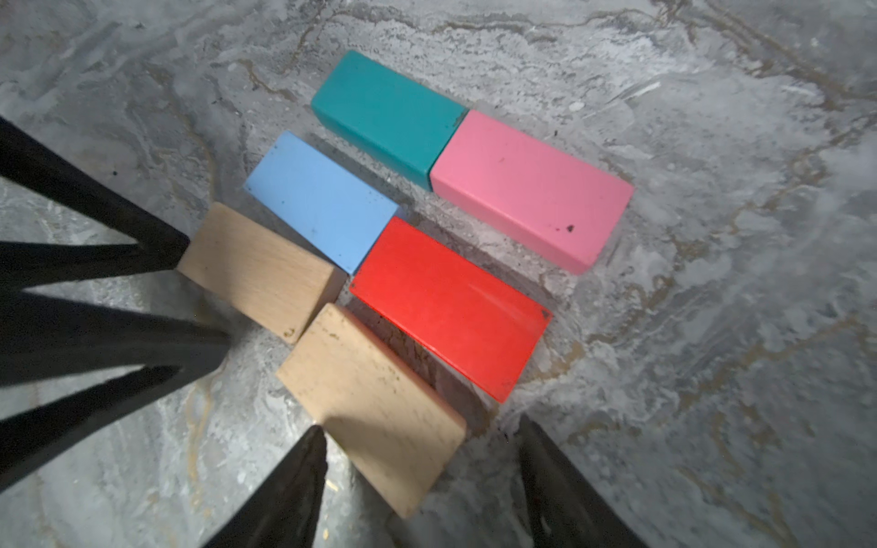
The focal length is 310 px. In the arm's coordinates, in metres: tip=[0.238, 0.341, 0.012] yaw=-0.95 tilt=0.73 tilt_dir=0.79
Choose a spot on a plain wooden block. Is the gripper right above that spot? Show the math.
Plain wooden block: pixel (388, 419)
Spot straight below the gripper: (427, 442)
Error right in the image: about -0.010 m
Error up in the image: about 0.007 m
Image right, in the arm's axes = (cos(yaw), sin(yaw)) = (cos(-0.95), sin(-0.95)) = (0.582, -0.813)
Image up, in the arm's axes = (-sin(yaw), cos(yaw)) = (0.813, 0.582)
Move = error right * image right + error up * image up = -0.010 * (0.582, -0.813) + 0.007 * (0.813, 0.582) = (0.000, 0.012) m
Goal = tip + move = (0.238, 0.341) + (0.000, 0.012) = (0.238, 0.353) m
Distance to move = sqrt(0.000^2 + 0.012^2) = 0.012 m
Lined up (within 0.02 m)? 0.012 < 0.02, so yes
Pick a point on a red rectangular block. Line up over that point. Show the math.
Red rectangular block: pixel (476, 322)
Spot straight below the gripper: (427, 442)
Error right in the image: about 0.017 m
Error up in the image: about 0.034 m
Image right, in the arm's axes = (cos(yaw), sin(yaw)) = (cos(-0.95), sin(-0.95)) = (0.582, -0.813)
Image up, in the arm's axes = (-sin(yaw), cos(yaw)) = (0.813, 0.582)
Move = error right * image right + error up * image up = 0.017 * (0.582, -0.813) + 0.034 * (0.813, 0.582) = (0.038, 0.006) m
Goal = tip + move = (0.238, 0.341) + (0.038, 0.006) = (0.276, 0.347) m
Distance to move = sqrt(0.038^2 + 0.006^2) = 0.038 m
Lined up before moving (within 0.02 m)? 0.038 >= 0.02, so no
